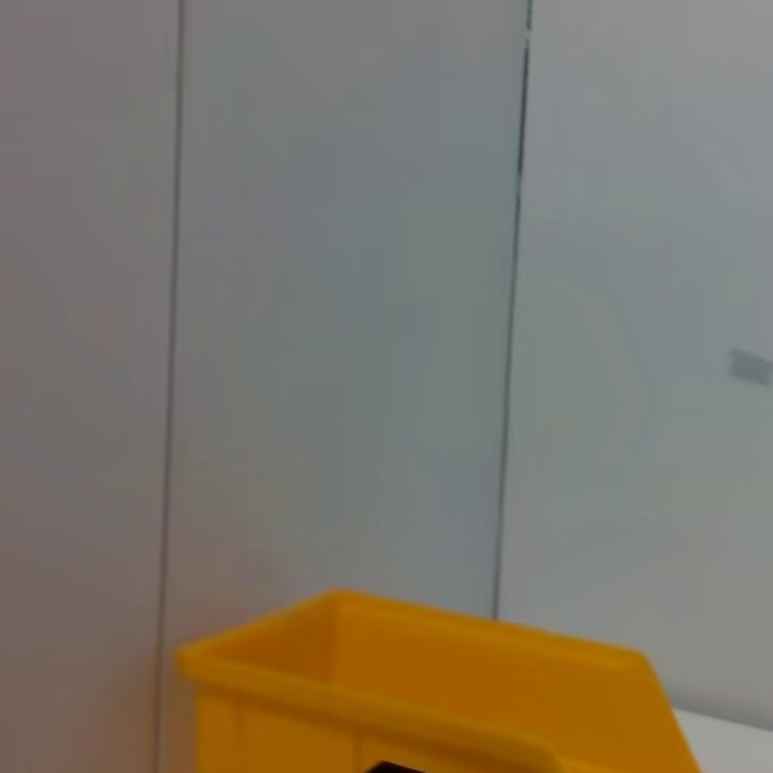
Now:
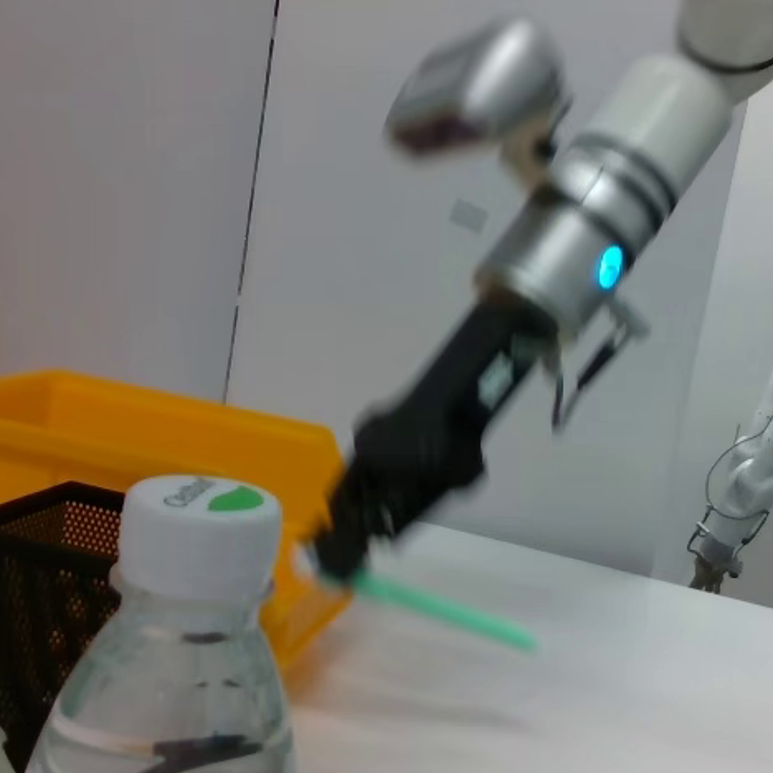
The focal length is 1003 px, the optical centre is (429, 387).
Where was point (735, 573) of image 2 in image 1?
out of view
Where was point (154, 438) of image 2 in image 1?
[445, 666]
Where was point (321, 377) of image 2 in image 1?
[597, 555]
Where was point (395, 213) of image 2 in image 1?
[666, 373]
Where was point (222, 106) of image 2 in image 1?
[475, 284]
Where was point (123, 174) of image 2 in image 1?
[388, 371]
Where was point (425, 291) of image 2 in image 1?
[708, 455]
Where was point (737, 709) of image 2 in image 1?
out of view
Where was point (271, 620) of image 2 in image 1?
out of view
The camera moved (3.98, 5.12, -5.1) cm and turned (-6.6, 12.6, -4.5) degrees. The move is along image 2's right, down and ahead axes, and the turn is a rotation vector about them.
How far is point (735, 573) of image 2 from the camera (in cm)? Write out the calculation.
Match in image 1: out of view, so can't triangulate
Depth ~ 184.7 cm
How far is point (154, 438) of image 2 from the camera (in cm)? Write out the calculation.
Match in image 1: (445, 666)
Lens distortion: small
Without the rotation = (445, 666) rotated by (6.6, -12.6, 4.5) degrees = (206, 541)
Shift in y = 541 - 438 = 103 px
Pixels from centre = 541 - 387 = 154 px
Depth = (focal length * move down - pixels from centre * move ahead) / shift = (1003 * 5.12 - 154 * (-5.1)) / 103 = (5135.36 - (-785.4)) / 103 = 5920.76 / 103 = 57.5 cm
